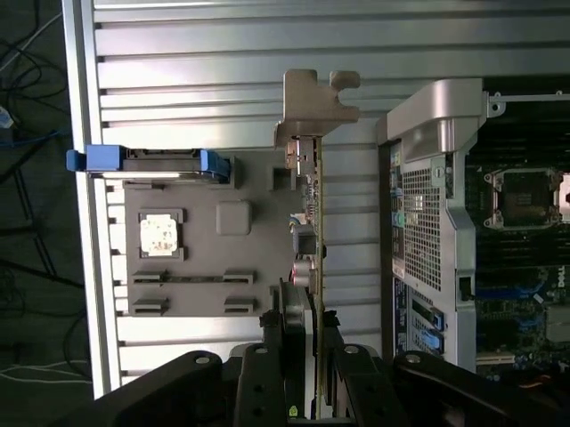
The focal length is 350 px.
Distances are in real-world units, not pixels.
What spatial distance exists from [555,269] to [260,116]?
418mm

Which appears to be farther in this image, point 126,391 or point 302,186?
point 302,186

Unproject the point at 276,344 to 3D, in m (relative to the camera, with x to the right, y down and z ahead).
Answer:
(-0.002, 0.041, 0.113)

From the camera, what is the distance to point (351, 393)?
8.3 centimetres

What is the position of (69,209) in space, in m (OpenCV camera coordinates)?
(-0.766, -0.030, 1.239)

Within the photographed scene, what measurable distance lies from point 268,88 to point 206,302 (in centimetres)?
28.0

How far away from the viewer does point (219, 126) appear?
437mm

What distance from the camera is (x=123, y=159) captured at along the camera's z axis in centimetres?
28.4

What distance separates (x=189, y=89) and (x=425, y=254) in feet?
1.097

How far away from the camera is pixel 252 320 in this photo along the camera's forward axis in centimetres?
45.2

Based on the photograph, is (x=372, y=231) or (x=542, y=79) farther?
(x=372, y=231)

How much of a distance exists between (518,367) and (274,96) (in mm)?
459

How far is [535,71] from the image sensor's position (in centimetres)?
44.0

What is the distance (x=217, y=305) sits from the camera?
44.2 cm

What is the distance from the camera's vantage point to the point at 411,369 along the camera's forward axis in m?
0.097

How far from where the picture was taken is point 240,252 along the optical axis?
440 mm

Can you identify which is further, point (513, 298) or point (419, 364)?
point (513, 298)
